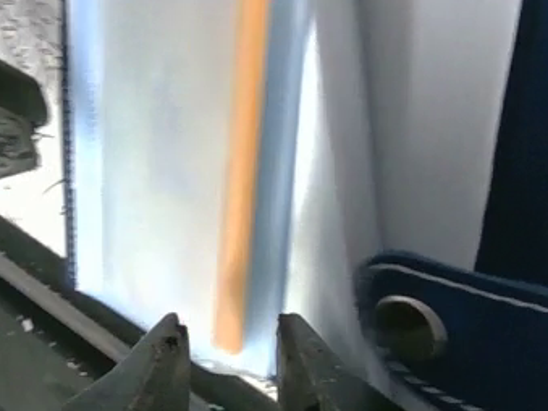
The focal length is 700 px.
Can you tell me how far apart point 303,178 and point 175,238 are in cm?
4.2

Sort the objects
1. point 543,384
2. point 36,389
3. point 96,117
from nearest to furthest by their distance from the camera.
point 543,384 → point 96,117 → point 36,389

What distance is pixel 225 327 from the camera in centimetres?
16.6

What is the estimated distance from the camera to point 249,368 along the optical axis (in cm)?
16.4

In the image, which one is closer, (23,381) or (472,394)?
(472,394)

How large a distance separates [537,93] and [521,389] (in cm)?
5.0

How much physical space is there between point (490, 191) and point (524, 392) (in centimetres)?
3.5

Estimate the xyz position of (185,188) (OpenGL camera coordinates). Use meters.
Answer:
(-0.021, 0.004, -0.167)

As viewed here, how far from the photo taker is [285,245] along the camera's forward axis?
153mm

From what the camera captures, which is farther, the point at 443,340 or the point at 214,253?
the point at 214,253

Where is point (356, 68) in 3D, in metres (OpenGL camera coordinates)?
(0.016, 0.026, -0.138)

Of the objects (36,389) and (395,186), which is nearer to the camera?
(395,186)

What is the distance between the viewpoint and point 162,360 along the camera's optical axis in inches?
4.39

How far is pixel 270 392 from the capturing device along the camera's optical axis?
18.9cm

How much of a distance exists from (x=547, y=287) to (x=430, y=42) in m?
0.048

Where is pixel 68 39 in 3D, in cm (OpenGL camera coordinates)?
(-5.5, 4.4, -18.7)

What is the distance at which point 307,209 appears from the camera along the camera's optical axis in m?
0.147

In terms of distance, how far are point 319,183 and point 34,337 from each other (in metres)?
0.144

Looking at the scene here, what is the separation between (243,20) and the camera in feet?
0.483

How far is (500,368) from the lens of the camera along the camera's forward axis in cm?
11.9

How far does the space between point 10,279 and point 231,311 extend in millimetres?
121

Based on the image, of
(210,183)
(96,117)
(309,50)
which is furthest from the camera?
(96,117)

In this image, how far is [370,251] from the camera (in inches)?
5.52
